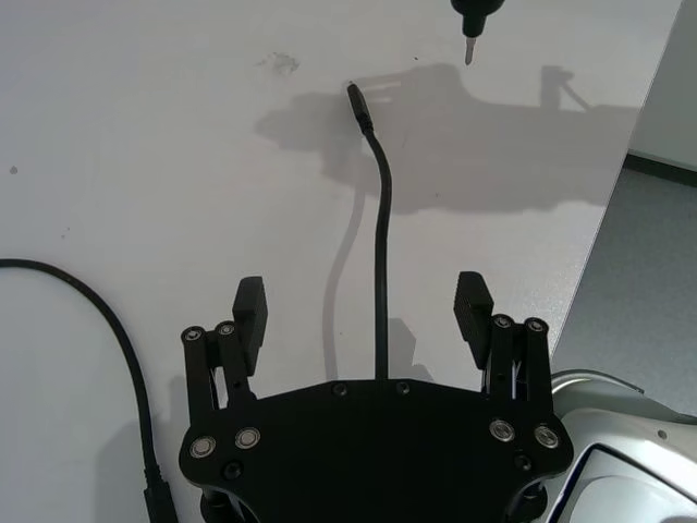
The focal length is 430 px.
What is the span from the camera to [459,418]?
10.3 cm

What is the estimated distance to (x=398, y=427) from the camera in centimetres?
10.1

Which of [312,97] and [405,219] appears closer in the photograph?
[405,219]

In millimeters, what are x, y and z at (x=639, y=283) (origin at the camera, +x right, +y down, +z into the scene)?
(771, 46, 1129)

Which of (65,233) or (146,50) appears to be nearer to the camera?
(65,233)

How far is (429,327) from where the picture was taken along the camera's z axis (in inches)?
8.31

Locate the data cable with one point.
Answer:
[379, 250]

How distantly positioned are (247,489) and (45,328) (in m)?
0.202

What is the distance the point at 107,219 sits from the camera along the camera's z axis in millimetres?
249

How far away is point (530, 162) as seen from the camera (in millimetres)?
236

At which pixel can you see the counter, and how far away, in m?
[163,163], 0.258 m

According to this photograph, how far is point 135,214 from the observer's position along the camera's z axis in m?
0.248

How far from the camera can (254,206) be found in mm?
242

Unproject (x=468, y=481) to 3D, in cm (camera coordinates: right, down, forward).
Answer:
(2.5, 4.5, 9.0)

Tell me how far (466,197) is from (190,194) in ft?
0.515

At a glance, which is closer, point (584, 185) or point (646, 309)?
point (584, 185)

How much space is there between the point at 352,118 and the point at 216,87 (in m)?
0.093

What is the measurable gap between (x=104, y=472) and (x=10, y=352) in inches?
3.40

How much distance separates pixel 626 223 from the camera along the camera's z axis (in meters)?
1.188
